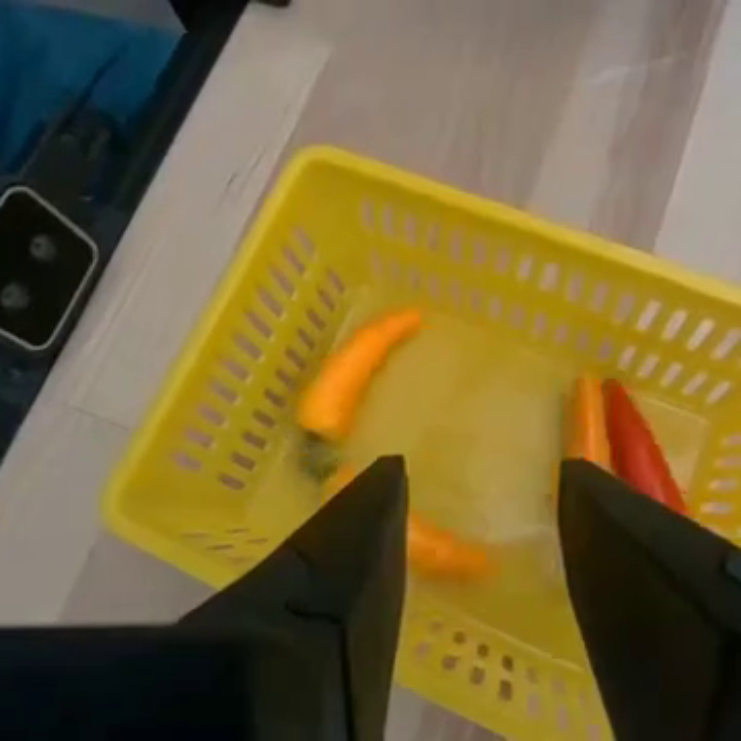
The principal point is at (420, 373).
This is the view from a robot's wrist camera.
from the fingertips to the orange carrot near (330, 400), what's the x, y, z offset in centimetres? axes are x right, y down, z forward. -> (-3.8, -1.1, 9.3)
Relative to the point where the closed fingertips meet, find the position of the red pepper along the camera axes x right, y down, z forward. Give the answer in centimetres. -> (5.2, 0.8, 8.0)
